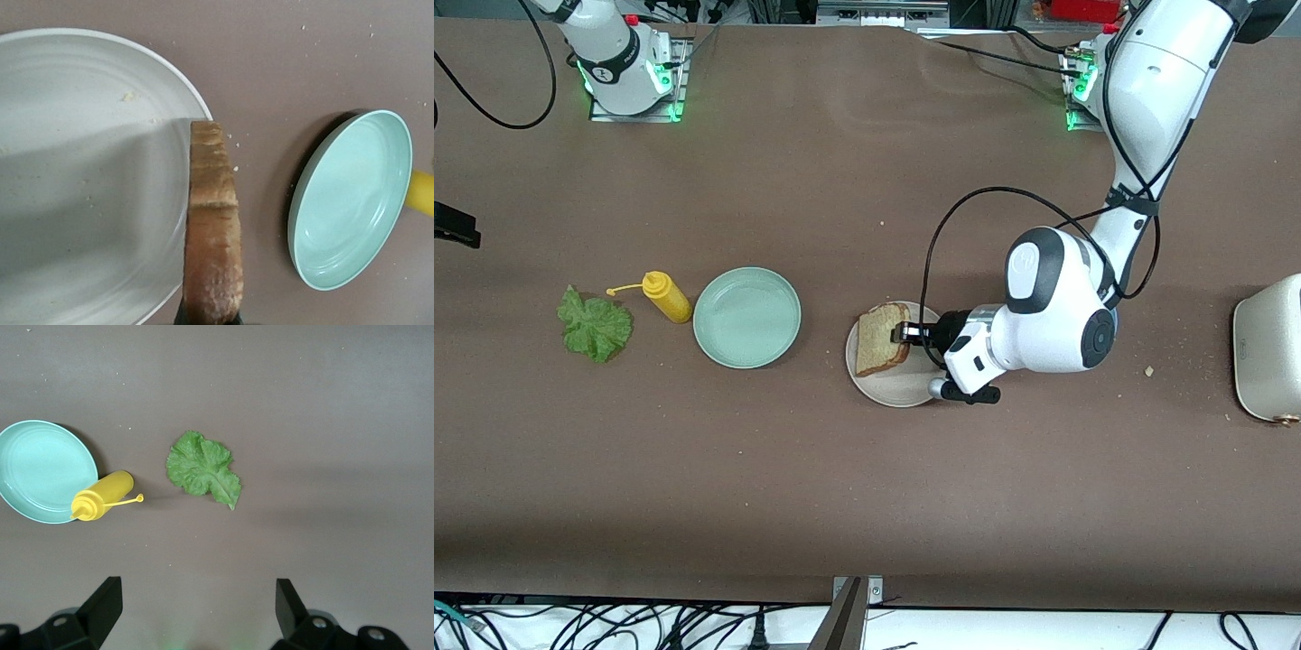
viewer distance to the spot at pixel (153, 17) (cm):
24.8
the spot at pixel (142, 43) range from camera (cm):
24.8
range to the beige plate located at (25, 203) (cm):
22.1
